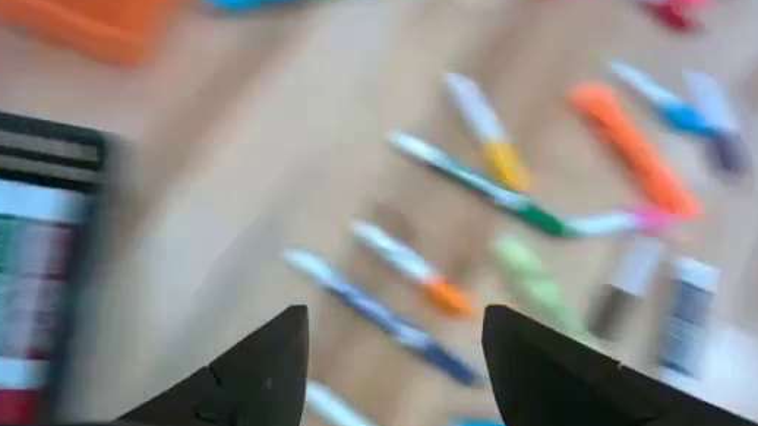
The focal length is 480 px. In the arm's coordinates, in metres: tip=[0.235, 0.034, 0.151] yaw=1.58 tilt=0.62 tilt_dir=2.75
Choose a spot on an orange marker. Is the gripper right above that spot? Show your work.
Orange marker: pixel (593, 98)
Where the gripper would land: (298, 343)
Offset right in the image ≈ 0.208 m
Offset up in the image ≈ 0.172 m
Image right, in the arm's axes = (cos(yaw), sin(yaw)) = (cos(1.58), sin(1.58)) = (-0.009, 1.000)
Image up, in the arm's axes = (-sin(yaw), cos(yaw)) = (-1.000, -0.009)
Move = offset right · image right + offset up · image up = 0.208 · (-0.009, 1.000) + 0.172 · (-1.000, -0.009) = (-0.174, 0.206) m
Goal = tip + move = (0.235, 0.034) + (-0.174, 0.206) = (0.061, 0.240) m
Length of the move = √((-0.174)² + 0.206²) = 0.270 m
Lined up (within 0.02 m)? 0.270 ≥ 0.02, so no
